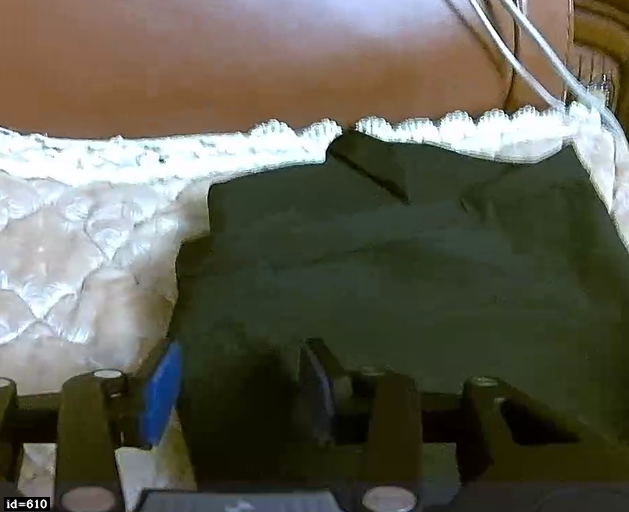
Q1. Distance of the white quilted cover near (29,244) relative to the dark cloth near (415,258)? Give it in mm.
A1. 166 mm

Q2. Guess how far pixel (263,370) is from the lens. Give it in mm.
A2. 168 mm

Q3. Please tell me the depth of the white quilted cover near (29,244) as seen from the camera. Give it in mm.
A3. 198 mm

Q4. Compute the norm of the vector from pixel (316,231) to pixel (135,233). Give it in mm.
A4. 84 mm

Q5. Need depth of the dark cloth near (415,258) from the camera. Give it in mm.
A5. 207 mm

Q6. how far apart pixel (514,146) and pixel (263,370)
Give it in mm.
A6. 223 mm

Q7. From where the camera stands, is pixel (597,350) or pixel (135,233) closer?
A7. pixel (597,350)

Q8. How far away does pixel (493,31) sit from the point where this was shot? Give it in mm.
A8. 278 mm

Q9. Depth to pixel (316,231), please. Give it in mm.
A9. 203 mm

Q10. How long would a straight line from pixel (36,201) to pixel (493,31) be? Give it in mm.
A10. 274 mm

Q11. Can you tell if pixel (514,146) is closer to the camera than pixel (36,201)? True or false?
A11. false

